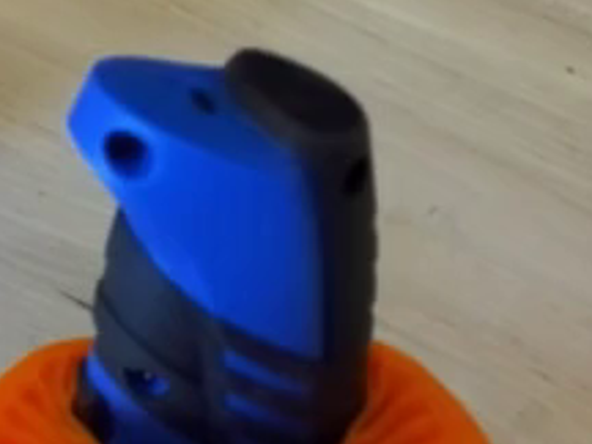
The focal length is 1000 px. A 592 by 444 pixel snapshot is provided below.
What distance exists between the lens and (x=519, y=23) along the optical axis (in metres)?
0.469

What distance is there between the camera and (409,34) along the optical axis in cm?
46.2

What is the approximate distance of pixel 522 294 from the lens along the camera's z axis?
407mm

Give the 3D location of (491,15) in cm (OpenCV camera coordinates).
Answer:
(8.7, -9.2, 47.0)

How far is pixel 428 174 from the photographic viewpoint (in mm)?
429

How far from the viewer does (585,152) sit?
441 millimetres

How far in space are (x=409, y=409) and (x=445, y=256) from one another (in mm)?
263

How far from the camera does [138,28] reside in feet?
1.481

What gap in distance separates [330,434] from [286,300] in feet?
0.081

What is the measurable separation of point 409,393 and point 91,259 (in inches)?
10.23

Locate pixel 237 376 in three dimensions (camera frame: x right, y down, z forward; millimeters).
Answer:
(-9, 23, 147)

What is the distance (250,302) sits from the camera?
0.469 feet

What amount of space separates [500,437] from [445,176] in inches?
4.42

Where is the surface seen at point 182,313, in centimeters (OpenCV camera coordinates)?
(-1.7, 1.3, 14.5)

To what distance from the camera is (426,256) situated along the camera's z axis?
0.412m

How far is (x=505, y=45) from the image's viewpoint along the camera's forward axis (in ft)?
1.518

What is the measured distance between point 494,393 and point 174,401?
0.845 feet
